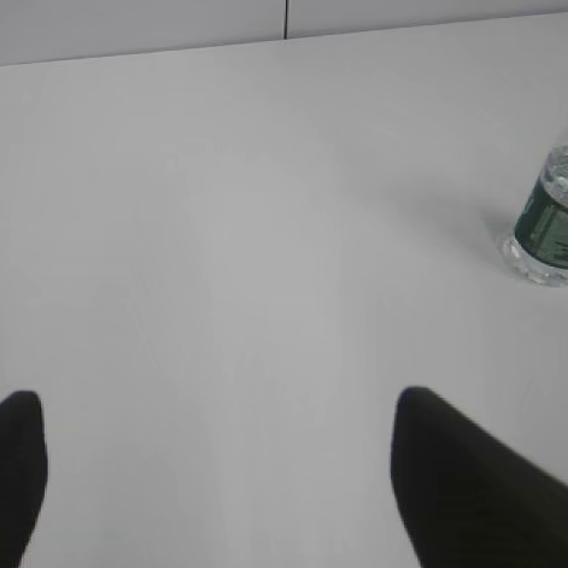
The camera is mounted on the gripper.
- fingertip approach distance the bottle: 27.9 cm
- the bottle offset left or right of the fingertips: 22.4 cm right
